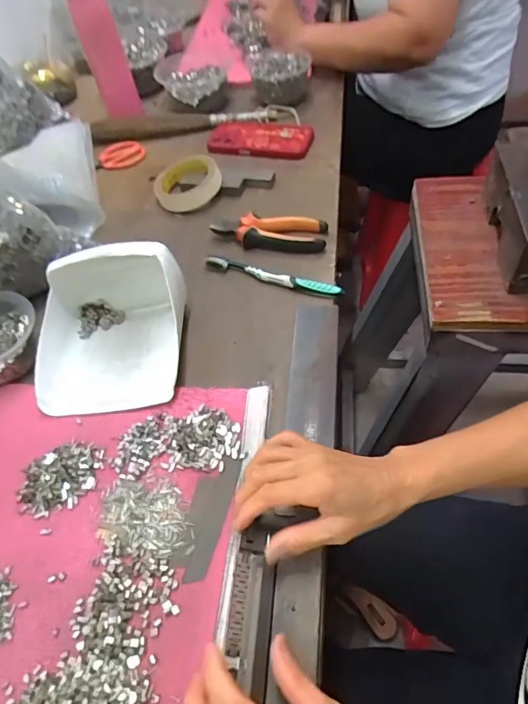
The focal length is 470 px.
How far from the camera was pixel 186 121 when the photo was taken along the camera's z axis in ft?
2.710

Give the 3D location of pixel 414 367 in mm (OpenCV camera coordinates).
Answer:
(214, 24, 651)

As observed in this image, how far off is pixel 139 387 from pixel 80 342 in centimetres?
11.1

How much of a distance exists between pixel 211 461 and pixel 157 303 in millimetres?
224

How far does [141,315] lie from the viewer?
0.567 meters

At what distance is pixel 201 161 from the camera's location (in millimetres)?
714

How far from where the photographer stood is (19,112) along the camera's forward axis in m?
0.815

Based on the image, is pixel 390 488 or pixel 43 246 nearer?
pixel 390 488

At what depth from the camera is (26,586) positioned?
0.381 m

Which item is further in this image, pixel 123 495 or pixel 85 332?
pixel 85 332

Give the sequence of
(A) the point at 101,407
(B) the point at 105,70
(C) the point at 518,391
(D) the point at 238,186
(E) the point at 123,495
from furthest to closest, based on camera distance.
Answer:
(C) the point at 518,391 → (B) the point at 105,70 → (D) the point at 238,186 → (A) the point at 101,407 → (E) the point at 123,495

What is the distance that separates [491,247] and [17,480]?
2.035 ft

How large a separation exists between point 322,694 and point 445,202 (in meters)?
0.647

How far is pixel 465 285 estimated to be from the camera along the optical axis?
58.7 cm

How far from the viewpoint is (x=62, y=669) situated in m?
0.337

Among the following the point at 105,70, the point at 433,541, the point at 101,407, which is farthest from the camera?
the point at 105,70

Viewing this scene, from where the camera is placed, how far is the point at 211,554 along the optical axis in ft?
1.248

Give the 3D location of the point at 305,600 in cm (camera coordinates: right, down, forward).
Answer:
(3.3, 19.9, 35.9)

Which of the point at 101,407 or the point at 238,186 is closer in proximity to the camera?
the point at 101,407

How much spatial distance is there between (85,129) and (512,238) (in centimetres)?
57.6

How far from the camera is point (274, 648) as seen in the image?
307 mm

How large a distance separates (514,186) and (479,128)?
1.922 ft

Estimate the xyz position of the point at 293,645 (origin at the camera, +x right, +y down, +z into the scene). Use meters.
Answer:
(0.022, 0.222, 0.339)
